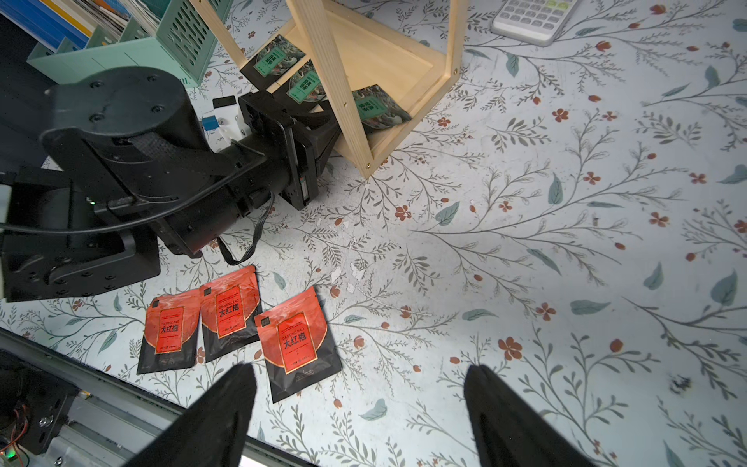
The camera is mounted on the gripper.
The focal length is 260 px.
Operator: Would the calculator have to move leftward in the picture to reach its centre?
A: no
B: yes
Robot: B
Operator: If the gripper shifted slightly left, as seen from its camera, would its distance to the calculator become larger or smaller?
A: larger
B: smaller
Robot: A
